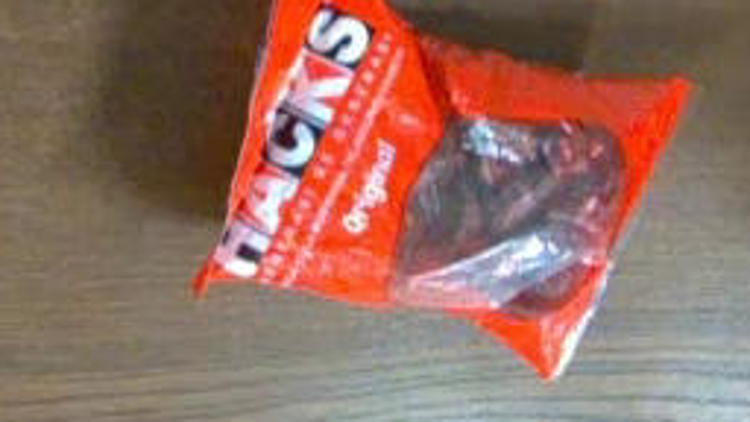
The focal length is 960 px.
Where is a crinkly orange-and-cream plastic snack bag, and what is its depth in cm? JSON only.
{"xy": [446, 162], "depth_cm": 30.4}
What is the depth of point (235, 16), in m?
0.321
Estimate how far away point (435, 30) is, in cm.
33.4
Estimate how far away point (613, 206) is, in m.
0.314
